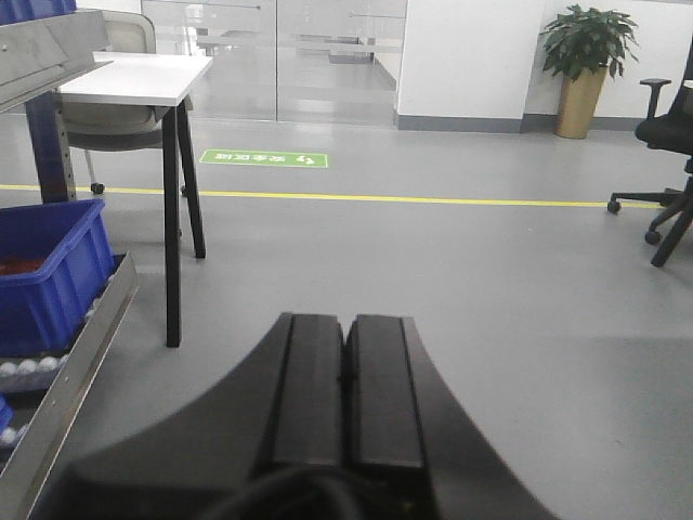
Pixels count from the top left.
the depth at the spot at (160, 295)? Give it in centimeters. 184.1 centimeters from the camera.
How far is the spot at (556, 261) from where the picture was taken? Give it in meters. Maybe 2.195 meters.
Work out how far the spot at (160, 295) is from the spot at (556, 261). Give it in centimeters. My estimate is 154.1 centimeters.
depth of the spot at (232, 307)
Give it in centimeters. I'd say 179.0 centimeters.
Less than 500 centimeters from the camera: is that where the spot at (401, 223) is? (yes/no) yes
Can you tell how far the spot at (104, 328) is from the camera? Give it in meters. Roughly 1.121 meters from the viewpoint.
